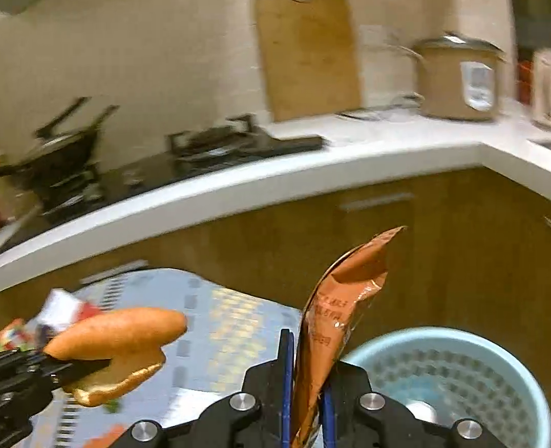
### Does the camera see the spot at column 232, row 200 from a shorter distance than the snack wrapper at column 333, row 332?
No

### From the camera's point of view, which is nearer: the basket at column 502, row 368 or the spot at column 176, row 314?
That's the spot at column 176, row 314.

### What's the depth of the spot at column 139, row 249 in this frame in centimeters?
About 51.5 centimetres.

### Please verify whether the lens is less than 74 centimetres from the spot at column 382, row 98.
No

### Distance, the basket at column 502, row 368 to the spot at column 232, row 200 in centimeters?
I'd say 46.1 centimetres.

### how far apart the spot at column 149, row 434 and the snack wrapper at column 333, row 332
I need it in centimeters.
It's about 5.6 centimetres.

### What distance separates the spot at column 71, row 217 from the camera in centimeters?
Depth: 55.1 centimetres.

### how far the spot at column 382, row 98 from the spot at column 176, row 314
I need it in centimeters.
approx 110.4 centimetres

